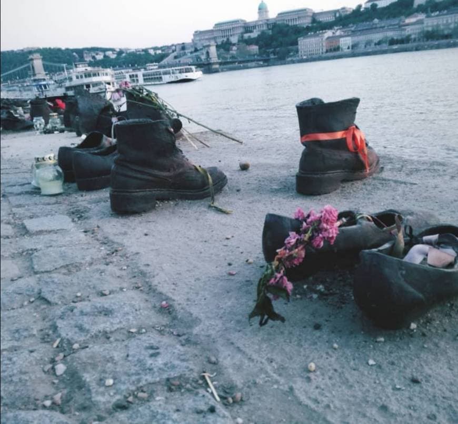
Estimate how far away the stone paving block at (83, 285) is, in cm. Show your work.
Edges: (40, 291), (128, 280)
Physical size ≈ 12.1 cm
Apparent size = √((128 - 40)² + (291 - 280)²) = 89 px
Focal length ≈ 470 px
Depth = focal length · physical size / apparent size = 470 · 12.1 / 89 = 63.9 cm
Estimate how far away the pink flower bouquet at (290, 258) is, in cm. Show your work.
Edges: (327, 205), (260, 325)
Physical size ≈ 14.7 cm
Apparent size = √((327 - 260)² + (325 - 205)²) = 137 px
Depth = focal length · physical size / apparent size = 470 · 14.7 / 137 = 50.4 cm
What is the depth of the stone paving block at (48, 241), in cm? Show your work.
Edges: (17, 244), (85, 235)
Physical size ≈ 12.4 cm
Apparent size = √((85 - 17)² + (244 - 235)²) = 69 px
Depth = focal length · physical size / apparent size = 470 · 12.4 / 69 = 84.5 cm
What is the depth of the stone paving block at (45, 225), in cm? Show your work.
Edges: (24, 227), (71, 221)
Physical size ≈ 9.7 cm
Apparent size = √((71 - 24)² + (227 - 221)²) = 47 px
Depth = focal length · physical size / apparent size = 470 · 9.7 / 47 = 97.0 cm
